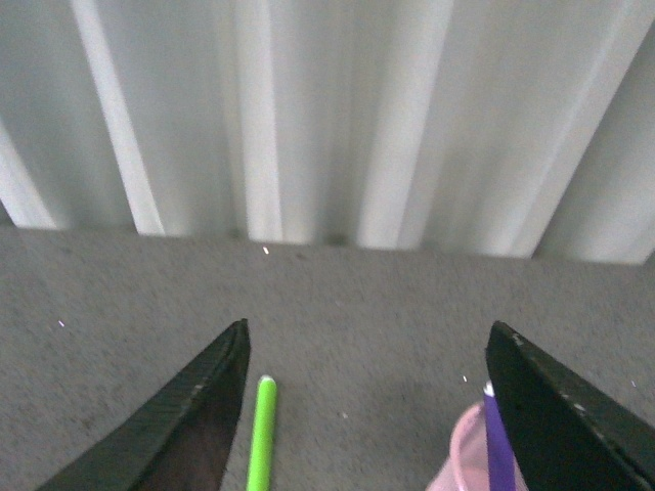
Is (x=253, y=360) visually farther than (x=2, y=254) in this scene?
No

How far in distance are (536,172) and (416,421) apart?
0.309 meters

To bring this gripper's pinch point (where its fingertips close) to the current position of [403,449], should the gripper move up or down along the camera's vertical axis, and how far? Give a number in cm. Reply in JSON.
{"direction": "down", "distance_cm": 14.1}

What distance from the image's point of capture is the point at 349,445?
1.088ft

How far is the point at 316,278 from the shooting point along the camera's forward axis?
0.486 metres

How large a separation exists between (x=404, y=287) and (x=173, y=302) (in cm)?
26.3

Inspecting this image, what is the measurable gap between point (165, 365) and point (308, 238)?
238 mm

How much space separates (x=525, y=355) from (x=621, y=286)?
55.1 centimetres

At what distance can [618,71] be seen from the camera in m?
0.391

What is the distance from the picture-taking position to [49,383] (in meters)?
0.355

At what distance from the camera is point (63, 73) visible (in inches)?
17.41

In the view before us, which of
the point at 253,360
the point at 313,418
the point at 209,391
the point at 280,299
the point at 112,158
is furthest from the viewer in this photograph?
the point at 112,158

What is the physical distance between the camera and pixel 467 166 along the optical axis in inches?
20.37

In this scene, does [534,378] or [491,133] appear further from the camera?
[491,133]

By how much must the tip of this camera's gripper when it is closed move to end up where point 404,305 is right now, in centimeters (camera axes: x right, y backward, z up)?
(7.8, -36.2, -4.0)

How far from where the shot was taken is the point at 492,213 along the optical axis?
0.529 m

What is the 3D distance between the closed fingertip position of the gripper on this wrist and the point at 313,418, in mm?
275

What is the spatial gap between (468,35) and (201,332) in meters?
0.389

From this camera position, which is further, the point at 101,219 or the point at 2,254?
the point at 101,219

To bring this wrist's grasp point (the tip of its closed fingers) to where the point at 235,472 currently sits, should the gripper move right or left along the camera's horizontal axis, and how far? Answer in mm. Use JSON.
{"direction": "left", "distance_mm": 78}

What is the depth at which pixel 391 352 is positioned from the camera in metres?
0.410

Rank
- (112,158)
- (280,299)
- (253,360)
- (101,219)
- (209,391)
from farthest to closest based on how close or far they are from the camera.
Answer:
(101,219)
(112,158)
(280,299)
(253,360)
(209,391)

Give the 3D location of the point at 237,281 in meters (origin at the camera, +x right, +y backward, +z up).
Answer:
(-0.104, -0.473, -0.035)

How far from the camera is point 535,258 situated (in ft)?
1.827

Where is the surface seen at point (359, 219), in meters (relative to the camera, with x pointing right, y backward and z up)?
(0.042, -0.538, 0.042)

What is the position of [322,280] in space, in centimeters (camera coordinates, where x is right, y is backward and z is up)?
(-0.6, -48.5, -3.5)

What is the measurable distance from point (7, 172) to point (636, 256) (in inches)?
31.49
